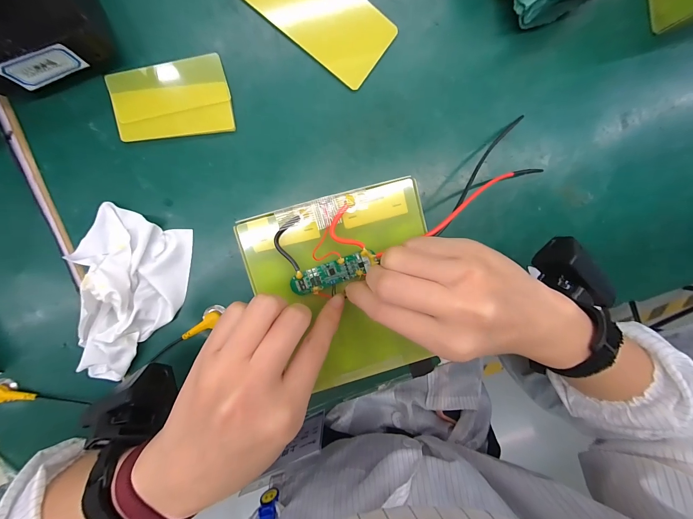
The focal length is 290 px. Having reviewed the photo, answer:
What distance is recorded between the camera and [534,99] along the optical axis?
0.29 m

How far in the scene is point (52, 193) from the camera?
25.7 cm

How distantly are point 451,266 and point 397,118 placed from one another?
185 mm

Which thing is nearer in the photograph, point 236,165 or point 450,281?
point 450,281

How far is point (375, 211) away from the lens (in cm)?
21.7

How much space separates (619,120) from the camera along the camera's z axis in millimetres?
304

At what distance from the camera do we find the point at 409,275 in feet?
0.52

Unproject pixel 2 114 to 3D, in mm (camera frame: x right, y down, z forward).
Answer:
(-290, -122, 247)

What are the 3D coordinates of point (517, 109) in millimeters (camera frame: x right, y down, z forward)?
(169, -148, 291)

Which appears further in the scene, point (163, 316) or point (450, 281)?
point (163, 316)

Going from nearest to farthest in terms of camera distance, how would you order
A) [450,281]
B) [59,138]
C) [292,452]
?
[450,281] → [59,138] → [292,452]

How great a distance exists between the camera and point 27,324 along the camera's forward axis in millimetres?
278

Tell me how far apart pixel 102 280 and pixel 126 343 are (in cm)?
6.3

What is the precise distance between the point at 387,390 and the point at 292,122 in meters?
0.35

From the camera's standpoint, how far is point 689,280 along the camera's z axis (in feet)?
1.06

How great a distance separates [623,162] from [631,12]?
0.15 metres

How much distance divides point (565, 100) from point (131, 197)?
427 mm

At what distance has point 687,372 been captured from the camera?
0.23m

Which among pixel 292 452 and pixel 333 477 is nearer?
pixel 333 477

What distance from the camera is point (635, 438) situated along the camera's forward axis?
0.25 metres

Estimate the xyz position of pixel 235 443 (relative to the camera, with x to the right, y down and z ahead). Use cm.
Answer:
(-5.3, 8.9, 14.0)

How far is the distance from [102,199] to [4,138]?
0.09 metres

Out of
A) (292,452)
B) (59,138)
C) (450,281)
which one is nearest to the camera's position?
(450,281)
